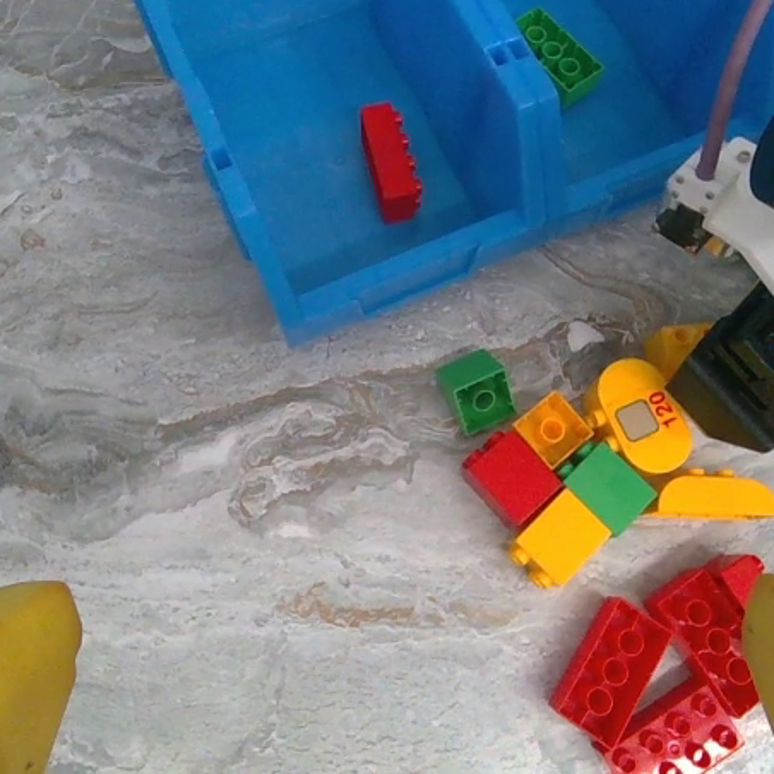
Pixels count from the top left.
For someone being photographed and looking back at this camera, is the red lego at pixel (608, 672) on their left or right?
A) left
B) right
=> A
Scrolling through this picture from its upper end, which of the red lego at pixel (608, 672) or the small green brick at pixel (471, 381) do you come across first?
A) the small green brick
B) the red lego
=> A
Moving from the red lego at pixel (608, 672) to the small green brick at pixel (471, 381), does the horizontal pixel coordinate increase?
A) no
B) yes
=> A
